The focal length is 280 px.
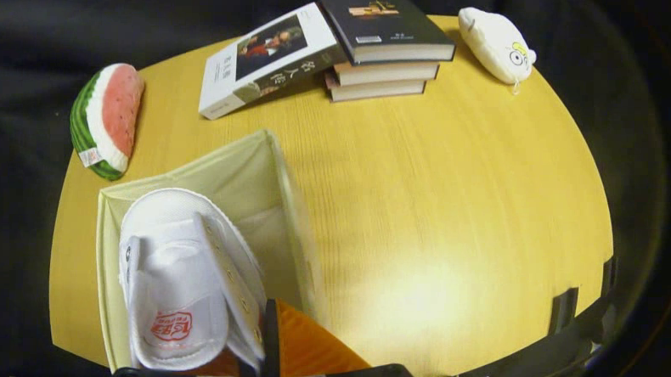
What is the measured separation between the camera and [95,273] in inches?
13.96

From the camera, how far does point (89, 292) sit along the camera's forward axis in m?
0.339

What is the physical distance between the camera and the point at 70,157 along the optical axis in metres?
0.519

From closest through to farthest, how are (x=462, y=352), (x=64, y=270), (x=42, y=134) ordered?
1. (x=462, y=352)
2. (x=64, y=270)
3. (x=42, y=134)

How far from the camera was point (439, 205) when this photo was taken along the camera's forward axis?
375 millimetres

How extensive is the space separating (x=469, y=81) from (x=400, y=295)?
444 mm

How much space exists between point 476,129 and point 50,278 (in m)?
0.946

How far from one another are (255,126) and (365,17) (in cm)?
28.5

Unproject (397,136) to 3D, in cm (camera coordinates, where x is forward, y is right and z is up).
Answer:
(42.1, 9.9, 9.1)

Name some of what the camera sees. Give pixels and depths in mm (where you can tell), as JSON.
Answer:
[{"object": "white canvas shoe", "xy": [186, 284]}, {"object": "wooden table", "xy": [432, 292], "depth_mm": 329}, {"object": "open cream fabric storage box", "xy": [254, 173]}]

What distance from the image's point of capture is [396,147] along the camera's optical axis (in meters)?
0.414

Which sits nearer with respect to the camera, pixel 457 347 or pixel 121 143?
pixel 457 347

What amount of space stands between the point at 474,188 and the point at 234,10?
661 mm

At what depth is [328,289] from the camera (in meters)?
0.340

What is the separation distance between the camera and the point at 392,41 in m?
0.340

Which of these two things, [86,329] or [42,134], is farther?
[42,134]

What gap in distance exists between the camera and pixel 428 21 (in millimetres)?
366

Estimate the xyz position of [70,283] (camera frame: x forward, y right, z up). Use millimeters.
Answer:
(344, -524, -233)
